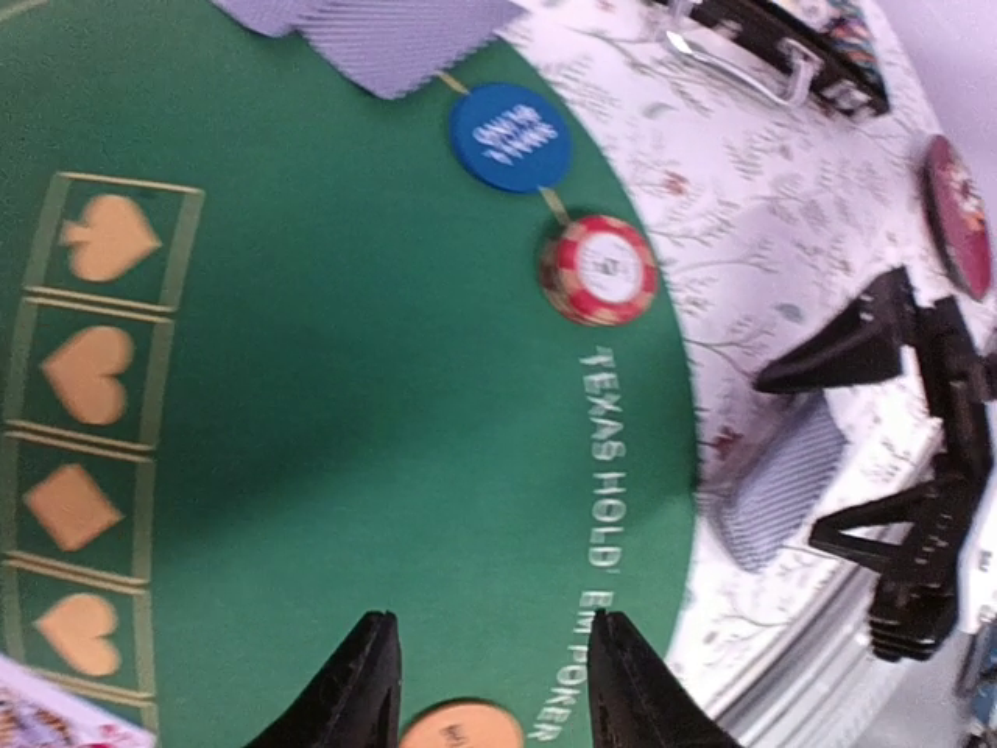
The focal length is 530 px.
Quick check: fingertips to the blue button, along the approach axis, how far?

That'd be 14.7 cm.

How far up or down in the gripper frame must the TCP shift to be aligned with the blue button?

Target offset 8.3 cm up.

